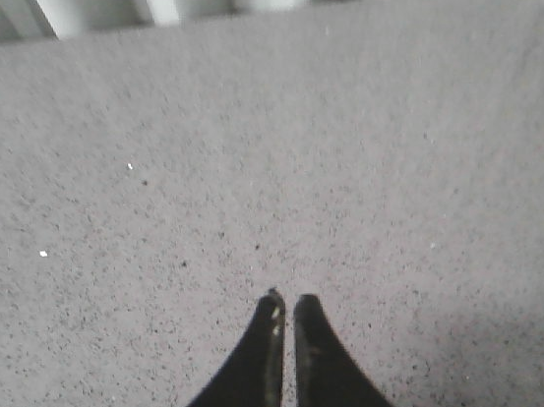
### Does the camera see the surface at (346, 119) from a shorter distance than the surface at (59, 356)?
No

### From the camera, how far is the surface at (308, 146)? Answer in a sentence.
It's about 0.433 m away.

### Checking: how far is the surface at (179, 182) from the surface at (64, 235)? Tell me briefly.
Just about 0.103 m.

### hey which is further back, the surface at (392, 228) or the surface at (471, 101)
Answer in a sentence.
I think the surface at (471, 101).

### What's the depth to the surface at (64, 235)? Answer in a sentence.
I'd estimate 0.409 m.

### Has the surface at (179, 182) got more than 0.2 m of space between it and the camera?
Yes

